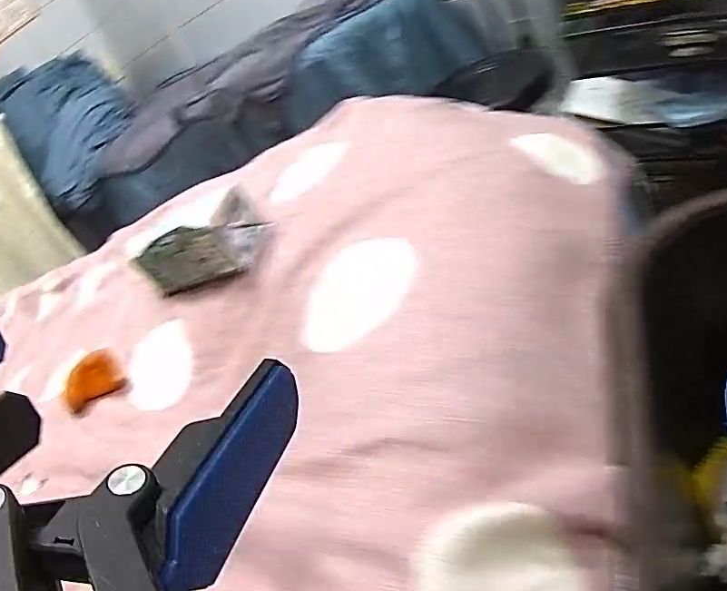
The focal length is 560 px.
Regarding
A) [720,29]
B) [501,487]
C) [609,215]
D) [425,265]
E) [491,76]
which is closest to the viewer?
[501,487]

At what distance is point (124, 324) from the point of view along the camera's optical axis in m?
0.476

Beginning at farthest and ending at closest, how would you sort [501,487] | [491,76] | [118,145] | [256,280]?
1. [118,145]
2. [491,76]
3. [256,280]
4. [501,487]

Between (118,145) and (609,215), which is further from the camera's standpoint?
(118,145)

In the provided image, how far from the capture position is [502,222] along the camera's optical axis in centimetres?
29.4

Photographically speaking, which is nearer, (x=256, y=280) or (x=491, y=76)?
(x=256, y=280)

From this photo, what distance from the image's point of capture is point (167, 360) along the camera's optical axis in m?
0.400

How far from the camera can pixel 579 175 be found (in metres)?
0.354

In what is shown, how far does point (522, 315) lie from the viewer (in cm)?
25.1

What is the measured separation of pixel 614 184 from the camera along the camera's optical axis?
1.225 ft

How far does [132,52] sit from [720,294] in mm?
3024

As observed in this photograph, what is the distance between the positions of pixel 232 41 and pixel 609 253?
2.108m

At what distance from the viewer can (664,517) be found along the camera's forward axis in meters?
0.212

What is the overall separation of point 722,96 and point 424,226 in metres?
0.551

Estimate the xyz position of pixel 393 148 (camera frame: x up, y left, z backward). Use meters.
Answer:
(0.104, -0.020, -0.389)

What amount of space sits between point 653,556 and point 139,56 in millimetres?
3060

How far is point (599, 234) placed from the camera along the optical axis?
319mm

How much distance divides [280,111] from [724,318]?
2.930ft

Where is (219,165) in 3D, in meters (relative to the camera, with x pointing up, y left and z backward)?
(0.278, 0.336, -1.220)

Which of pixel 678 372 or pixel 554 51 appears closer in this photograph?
pixel 678 372

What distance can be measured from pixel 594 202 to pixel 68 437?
435mm

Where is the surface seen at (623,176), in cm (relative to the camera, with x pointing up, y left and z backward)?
(9.4, -20.8, -40.8)

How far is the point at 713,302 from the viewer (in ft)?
1.046
